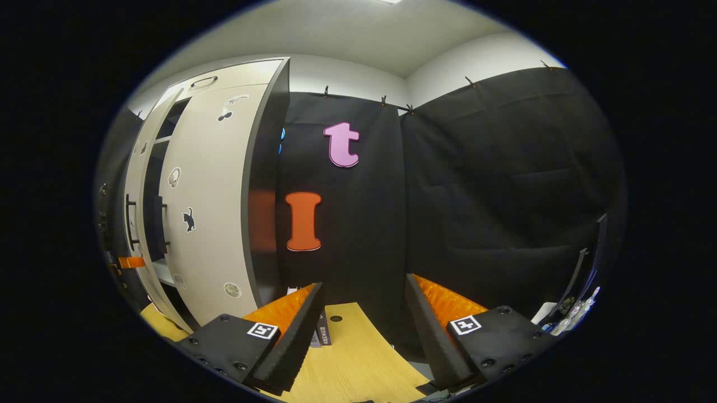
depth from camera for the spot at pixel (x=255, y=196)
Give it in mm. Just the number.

333

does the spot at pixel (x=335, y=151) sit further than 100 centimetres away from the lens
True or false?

False

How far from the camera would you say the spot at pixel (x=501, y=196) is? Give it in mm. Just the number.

451

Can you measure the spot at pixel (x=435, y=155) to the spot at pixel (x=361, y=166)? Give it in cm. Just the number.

37.4

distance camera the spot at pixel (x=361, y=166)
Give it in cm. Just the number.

82.4

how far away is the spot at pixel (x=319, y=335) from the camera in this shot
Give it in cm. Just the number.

41.9

